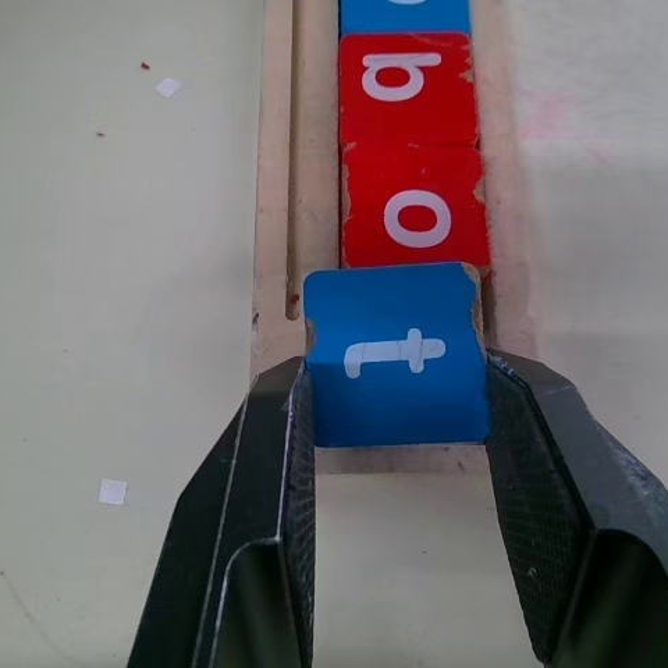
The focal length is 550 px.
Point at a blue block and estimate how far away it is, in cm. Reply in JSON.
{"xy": [397, 354], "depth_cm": 9.5}
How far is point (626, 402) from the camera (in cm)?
11.8
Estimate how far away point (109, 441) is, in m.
0.118
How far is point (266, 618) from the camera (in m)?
0.062
